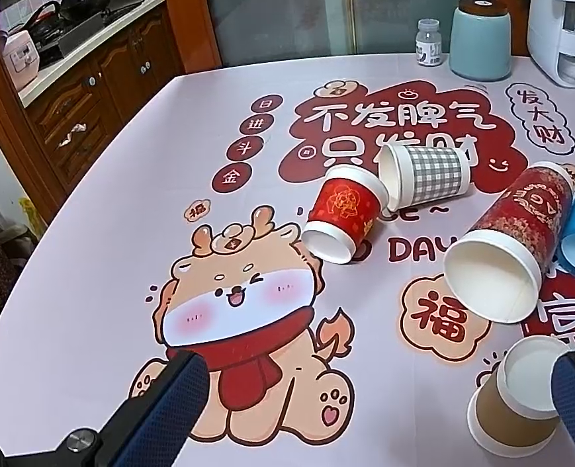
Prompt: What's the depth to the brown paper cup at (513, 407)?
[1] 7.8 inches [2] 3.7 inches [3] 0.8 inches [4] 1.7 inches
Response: [1]

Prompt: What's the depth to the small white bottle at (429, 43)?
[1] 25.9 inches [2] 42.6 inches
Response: [1]

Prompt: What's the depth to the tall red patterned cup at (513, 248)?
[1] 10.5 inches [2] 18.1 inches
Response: [1]

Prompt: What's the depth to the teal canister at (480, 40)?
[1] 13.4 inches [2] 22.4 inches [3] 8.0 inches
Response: [2]

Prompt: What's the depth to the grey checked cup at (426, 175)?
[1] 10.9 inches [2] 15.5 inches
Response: [2]

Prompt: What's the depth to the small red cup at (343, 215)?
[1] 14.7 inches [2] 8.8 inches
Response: [1]

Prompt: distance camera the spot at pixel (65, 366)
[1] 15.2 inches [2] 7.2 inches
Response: [1]

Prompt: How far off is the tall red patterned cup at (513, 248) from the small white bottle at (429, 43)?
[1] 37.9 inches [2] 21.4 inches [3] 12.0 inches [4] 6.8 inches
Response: [2]

